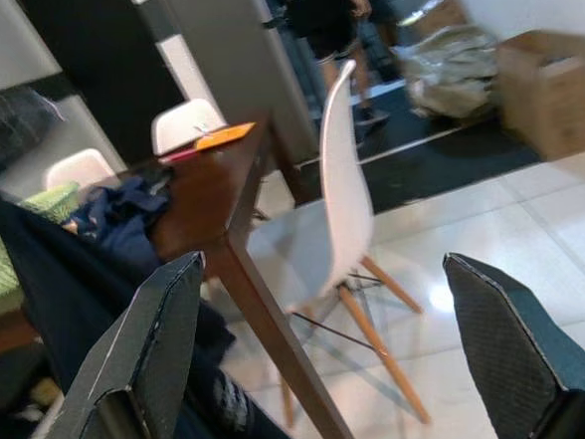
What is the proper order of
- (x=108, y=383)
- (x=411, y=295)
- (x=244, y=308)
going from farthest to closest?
(x=411, y=295) → (x=244, y=308) → (x=108, y=383)

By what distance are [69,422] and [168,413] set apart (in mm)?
23

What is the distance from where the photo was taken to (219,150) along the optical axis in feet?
3.195

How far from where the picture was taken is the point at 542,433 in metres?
0.076

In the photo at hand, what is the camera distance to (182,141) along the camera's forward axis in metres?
1.360

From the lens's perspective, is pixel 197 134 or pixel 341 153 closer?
pixel 341 153

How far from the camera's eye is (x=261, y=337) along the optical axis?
2.161 ft

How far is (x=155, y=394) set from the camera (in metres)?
0.076

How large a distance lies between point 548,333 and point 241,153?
33.16 inches

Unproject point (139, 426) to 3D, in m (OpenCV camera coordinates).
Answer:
(-0.027, 0.037, 0.073)

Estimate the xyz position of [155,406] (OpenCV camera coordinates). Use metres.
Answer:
(-0.025, 0.035, 0.076)

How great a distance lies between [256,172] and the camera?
0.818 meters

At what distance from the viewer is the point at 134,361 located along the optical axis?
0.071m

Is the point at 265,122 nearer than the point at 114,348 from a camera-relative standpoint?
No

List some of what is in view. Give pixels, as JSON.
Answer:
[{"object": "person", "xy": [322, 19]}]

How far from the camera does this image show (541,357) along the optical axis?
0.070 meters

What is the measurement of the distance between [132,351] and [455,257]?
3.05 inches
